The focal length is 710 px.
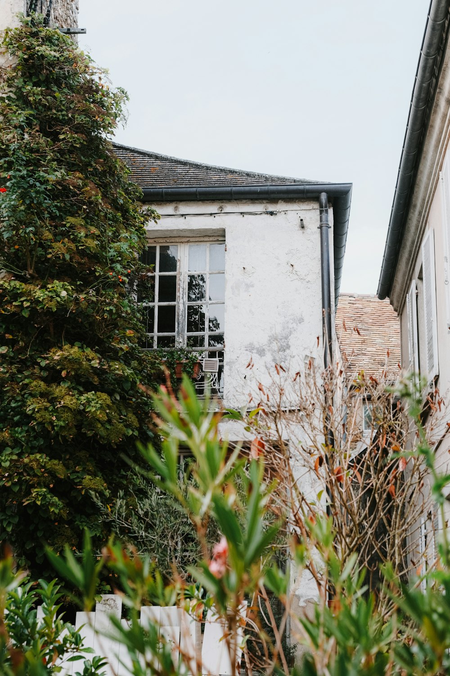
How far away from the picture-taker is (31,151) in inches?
284

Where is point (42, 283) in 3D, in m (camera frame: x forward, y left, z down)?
(6.72, 1.73, -0.51)

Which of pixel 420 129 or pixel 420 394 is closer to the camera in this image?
pixel 420 394

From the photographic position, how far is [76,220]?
7.04 m

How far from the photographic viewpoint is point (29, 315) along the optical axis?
21.5ft

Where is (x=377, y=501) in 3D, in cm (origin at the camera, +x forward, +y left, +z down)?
(430, -93, 99)

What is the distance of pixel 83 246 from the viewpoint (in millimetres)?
6941

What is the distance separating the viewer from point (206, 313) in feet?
30.5

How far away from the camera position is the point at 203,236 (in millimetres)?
9617

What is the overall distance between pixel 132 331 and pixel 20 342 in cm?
113

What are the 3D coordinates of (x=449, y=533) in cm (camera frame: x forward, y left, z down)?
(517, -164, 143)

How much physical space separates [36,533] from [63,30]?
6675 millimetres

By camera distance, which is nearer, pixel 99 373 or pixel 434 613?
pixel 434 613

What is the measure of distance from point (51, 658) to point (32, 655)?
0.57 metres

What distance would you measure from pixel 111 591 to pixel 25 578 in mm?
3122

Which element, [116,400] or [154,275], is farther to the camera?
[154,275]

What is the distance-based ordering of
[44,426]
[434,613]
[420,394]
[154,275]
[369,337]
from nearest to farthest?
[434,613] < [420,394] < [44,426] < [154,275] < [369,337]

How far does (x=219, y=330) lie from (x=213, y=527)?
3.15m

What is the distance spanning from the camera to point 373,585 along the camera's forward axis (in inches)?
438

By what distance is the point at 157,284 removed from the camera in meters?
9.52

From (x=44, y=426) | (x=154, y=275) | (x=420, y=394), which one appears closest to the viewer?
(x=420, y=394)

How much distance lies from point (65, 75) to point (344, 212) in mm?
4017

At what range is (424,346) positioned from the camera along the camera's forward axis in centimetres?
841
